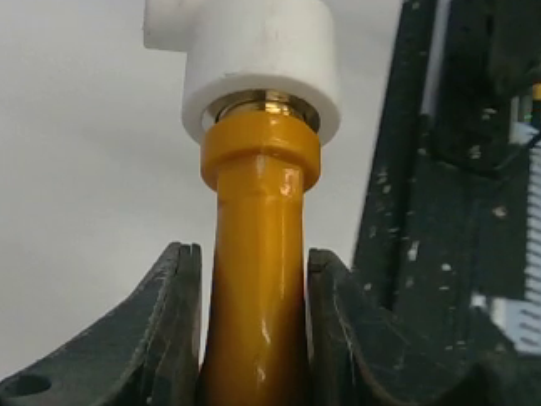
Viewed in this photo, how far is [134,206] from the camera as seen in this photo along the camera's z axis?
44.7 centimetres

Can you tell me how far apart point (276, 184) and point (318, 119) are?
2.3 centimetres

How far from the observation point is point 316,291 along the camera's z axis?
0.114 meters

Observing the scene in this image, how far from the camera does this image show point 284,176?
0.454ft

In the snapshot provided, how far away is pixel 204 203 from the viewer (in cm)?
46.3

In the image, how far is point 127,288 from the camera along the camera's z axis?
1.384 feet

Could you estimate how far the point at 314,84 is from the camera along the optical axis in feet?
0.468

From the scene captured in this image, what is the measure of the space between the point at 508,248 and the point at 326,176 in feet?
0.515

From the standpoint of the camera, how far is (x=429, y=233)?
0.508 metres

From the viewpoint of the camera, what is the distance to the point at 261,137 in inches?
5.40

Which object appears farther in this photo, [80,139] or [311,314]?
[80,139]

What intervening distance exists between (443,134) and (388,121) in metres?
0.047

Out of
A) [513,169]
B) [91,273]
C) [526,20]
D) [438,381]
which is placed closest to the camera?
[438,381]

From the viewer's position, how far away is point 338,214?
492 mm

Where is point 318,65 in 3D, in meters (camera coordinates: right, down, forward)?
(0.011, -0.031, 0.146)

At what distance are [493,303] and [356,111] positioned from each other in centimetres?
18.5

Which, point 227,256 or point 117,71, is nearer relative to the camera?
point 227,256

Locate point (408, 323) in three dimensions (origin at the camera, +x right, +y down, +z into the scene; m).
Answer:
(0.098, 0.085, 0.470)

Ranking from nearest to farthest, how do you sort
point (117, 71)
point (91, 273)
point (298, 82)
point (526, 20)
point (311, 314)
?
point (311, 314), point (298, 82), point (526, 20), point (91, 273), point (117, 71)

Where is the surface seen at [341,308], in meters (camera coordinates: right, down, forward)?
(0.011, 0.016, 0.103)

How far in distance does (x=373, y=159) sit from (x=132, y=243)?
0.676 ft

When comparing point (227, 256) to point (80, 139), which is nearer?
point (227, 256)

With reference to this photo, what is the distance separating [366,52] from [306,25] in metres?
0.440
